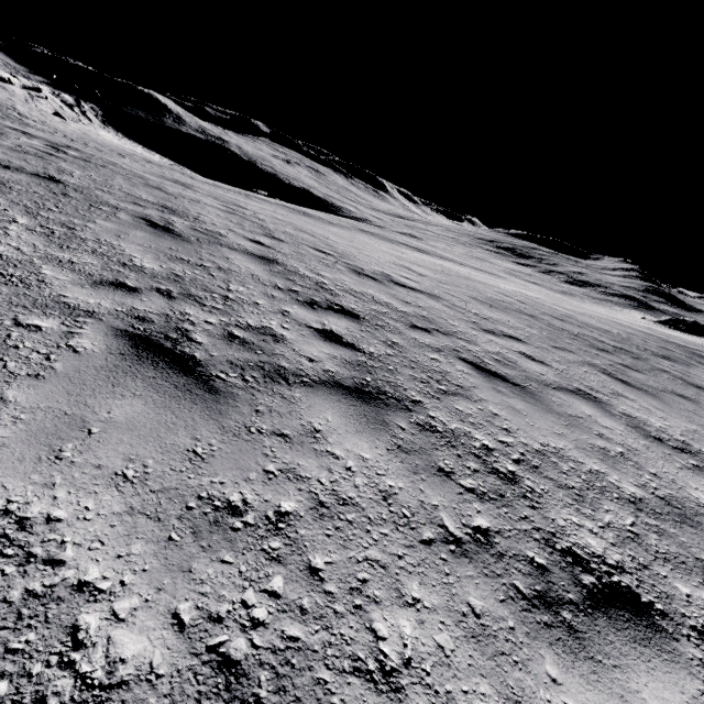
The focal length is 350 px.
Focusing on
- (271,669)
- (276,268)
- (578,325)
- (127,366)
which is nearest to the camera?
(271,669)

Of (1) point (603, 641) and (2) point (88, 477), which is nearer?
(2) point (88, 477)

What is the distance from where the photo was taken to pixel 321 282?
6.30 meters

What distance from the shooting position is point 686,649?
79.4 inches

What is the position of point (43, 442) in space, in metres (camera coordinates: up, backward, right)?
(-0.47, -1.83, -1.61)

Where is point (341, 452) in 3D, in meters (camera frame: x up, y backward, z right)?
(-0.72, -2.53, -0.08)

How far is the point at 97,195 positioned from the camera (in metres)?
6.29

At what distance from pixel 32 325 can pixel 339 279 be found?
193 inches

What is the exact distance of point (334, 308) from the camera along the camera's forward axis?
5.25 m

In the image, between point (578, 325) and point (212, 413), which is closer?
point (212, 413)

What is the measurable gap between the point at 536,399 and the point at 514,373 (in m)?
0.73

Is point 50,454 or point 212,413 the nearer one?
point 50,454

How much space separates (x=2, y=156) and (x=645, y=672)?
10.5 metres

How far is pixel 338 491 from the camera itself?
2.21 m

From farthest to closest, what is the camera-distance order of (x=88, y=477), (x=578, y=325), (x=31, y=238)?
1. (x=578, y=325)
2. (x=31, y=238)
3. (x=88, y=477)

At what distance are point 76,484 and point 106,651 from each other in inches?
30.8

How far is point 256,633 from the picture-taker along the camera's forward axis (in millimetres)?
1422

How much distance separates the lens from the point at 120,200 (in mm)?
6500

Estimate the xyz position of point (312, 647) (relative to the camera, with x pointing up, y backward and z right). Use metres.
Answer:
(-1.21, -1.44, -0.16)

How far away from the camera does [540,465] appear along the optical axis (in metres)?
3.26

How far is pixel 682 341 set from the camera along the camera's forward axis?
19375 mm

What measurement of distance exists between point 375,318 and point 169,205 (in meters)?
5.51

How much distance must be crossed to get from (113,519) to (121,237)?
4565 mm
